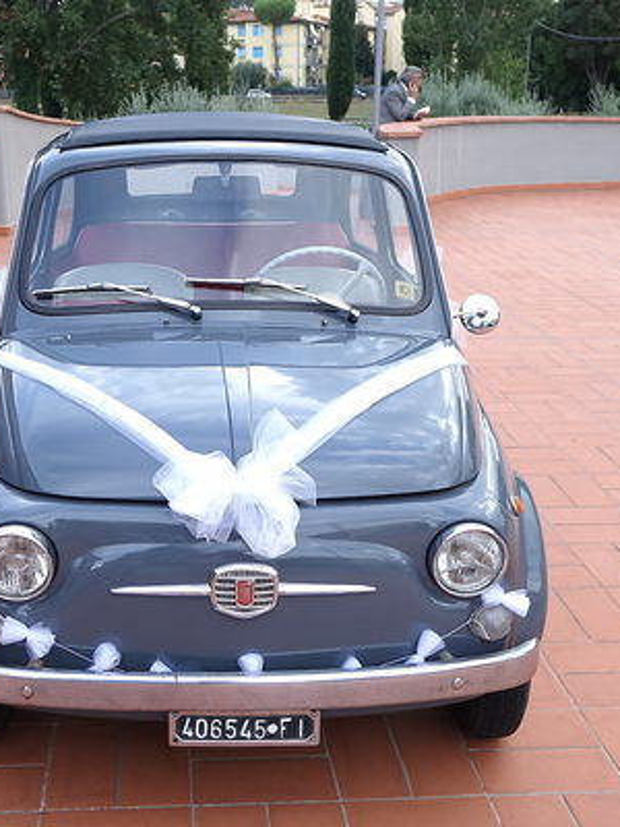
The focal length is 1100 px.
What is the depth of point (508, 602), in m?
1.966
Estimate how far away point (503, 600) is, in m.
1.966
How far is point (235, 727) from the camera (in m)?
1.978
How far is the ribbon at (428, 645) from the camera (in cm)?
196.9
